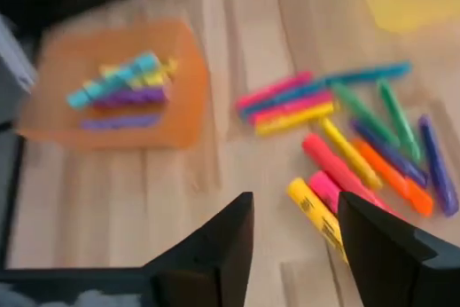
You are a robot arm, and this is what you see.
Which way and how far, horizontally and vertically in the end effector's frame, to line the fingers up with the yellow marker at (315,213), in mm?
25 mm right, then 74 mm down
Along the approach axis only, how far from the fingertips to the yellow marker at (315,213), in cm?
11.5 cm
